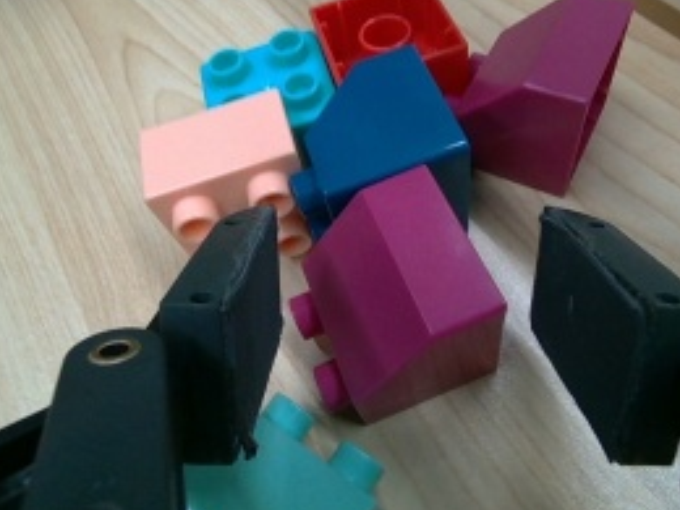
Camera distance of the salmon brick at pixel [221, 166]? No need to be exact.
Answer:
4in.
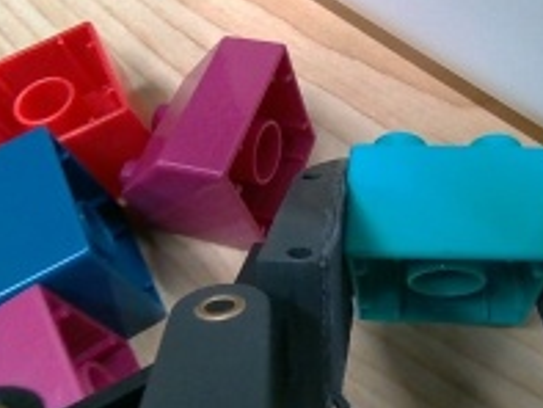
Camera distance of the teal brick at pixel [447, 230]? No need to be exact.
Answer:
3in.
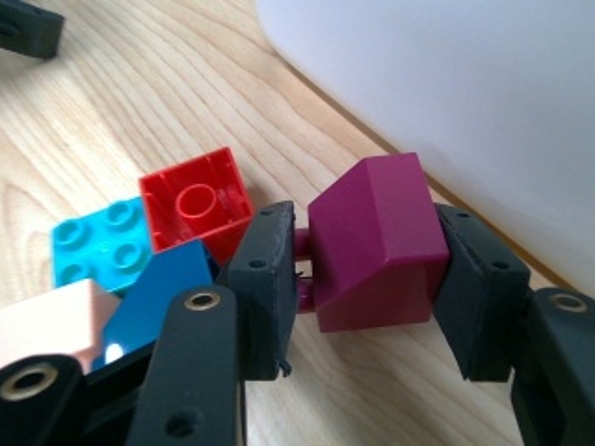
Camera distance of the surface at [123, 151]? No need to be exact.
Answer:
7in.
